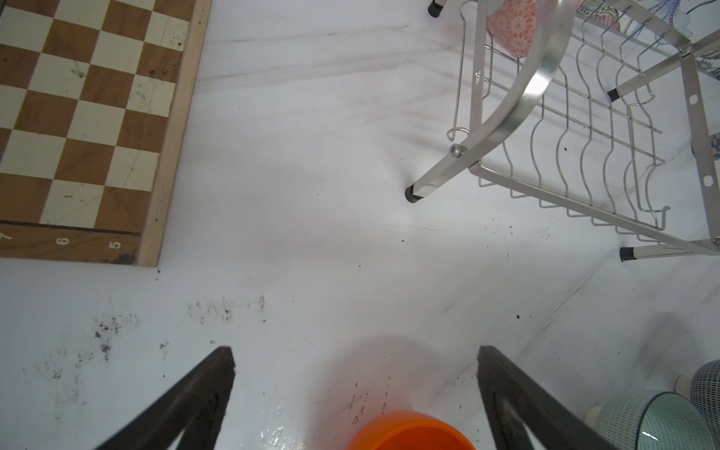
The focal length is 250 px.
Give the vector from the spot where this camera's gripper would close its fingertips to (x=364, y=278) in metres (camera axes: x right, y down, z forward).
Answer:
(0.007, -0.002, 0.129)

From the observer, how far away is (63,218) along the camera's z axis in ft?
0.492

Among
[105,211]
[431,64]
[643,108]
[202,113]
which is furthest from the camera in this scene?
[643,108]

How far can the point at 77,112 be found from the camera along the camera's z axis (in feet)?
0.530

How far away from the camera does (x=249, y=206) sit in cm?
20.8

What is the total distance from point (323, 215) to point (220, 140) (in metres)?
0.103

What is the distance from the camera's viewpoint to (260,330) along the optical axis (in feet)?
0.636

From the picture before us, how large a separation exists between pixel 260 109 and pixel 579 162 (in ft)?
1.290

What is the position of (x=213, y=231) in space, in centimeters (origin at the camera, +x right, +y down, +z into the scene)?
(-11.1, 0.9, 19.7)

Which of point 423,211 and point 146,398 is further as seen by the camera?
point 423,211

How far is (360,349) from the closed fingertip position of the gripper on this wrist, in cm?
12.8

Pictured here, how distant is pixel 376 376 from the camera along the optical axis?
21.2cm

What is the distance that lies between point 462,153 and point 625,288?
0.322m

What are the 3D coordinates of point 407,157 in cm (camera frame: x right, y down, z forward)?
(5.2, -5.9, 25.9)

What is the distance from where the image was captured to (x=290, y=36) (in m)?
0.246

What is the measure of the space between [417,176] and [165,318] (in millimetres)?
238

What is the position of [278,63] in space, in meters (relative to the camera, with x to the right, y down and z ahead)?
(-0.073, -0.138, 0.238)

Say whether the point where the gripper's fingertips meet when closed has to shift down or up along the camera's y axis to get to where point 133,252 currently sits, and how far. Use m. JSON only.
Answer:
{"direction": "up", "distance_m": 0.031}

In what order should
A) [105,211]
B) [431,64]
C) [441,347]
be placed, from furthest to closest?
[431,64] > [441,347] > [105,211]

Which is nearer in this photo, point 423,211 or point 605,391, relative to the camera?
point 423,211

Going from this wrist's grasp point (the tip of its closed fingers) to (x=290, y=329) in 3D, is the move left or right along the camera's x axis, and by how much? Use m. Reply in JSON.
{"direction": "left", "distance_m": 0.052}

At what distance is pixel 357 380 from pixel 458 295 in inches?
4.74

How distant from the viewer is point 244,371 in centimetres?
18.6

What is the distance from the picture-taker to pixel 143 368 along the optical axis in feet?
0.558

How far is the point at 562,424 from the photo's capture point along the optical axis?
62 millimetres

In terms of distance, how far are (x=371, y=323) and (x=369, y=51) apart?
0.258 meters

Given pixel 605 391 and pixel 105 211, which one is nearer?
pixel 105 211
